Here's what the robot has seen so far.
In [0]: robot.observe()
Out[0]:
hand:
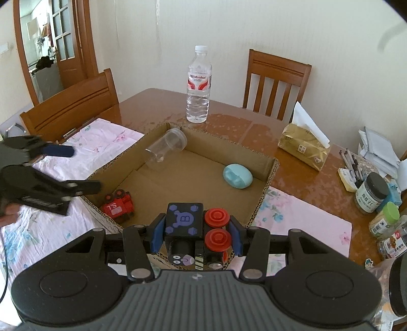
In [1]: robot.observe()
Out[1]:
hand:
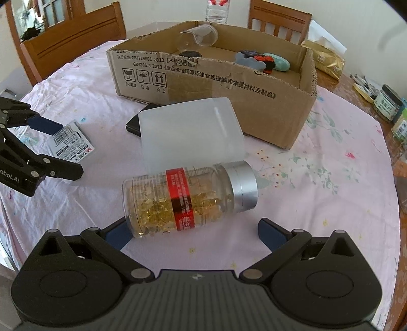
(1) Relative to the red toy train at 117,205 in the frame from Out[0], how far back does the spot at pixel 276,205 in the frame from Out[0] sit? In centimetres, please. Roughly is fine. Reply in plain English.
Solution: Approximately 5 cm.
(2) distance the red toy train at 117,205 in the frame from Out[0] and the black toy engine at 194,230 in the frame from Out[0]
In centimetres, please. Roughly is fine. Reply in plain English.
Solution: roughly 21 cm
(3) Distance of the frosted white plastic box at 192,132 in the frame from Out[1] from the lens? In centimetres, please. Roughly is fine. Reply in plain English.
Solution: 15 cm, roughly.
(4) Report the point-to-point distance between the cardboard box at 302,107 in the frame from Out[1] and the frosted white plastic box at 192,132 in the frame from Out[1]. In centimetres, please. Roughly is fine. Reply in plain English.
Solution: It comes to 10 cm.
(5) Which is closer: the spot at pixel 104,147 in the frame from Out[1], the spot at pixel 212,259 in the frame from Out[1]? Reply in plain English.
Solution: Should be the spot at pixel 212,259 in the frame from Out[1].
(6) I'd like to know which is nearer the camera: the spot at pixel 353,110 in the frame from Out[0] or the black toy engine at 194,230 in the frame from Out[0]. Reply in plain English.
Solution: The black toy engine at 194,230 in the frame from Out[0], it seems.
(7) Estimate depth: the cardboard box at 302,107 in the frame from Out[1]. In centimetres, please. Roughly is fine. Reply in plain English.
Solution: 14 cm, roughly.
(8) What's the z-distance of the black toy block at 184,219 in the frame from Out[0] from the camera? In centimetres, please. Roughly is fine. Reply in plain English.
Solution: Depth: 12 cm.
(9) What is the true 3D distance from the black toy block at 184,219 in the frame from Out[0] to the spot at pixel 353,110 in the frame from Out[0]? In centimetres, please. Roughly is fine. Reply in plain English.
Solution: ~130 cm
